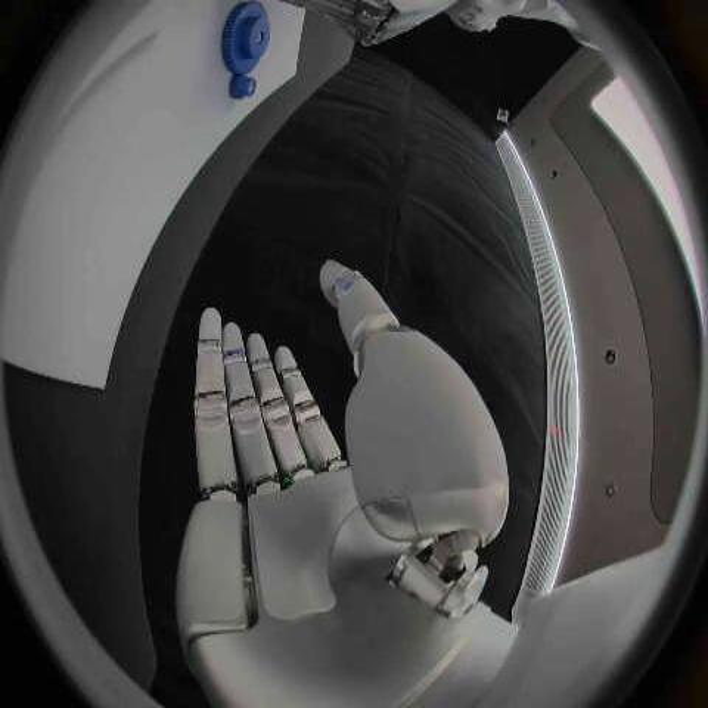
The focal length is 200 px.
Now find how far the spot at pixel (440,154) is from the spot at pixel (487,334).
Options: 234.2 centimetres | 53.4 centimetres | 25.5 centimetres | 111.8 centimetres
111.8 centimetres
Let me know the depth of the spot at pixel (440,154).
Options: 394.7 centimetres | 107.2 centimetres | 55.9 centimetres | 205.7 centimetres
107.2 centimetres
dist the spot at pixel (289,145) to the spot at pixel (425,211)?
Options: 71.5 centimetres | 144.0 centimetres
71.5 centimetres
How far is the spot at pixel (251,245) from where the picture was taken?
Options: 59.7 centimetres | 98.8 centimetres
59.7 centimetres
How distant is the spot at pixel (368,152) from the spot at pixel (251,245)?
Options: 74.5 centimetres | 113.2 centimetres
74.5 centimetres
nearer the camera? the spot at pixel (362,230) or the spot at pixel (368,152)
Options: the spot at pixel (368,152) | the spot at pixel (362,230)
the spot at pixel (362,230)
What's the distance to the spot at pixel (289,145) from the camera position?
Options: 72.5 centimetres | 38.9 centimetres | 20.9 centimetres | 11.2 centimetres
72.5 centimetres
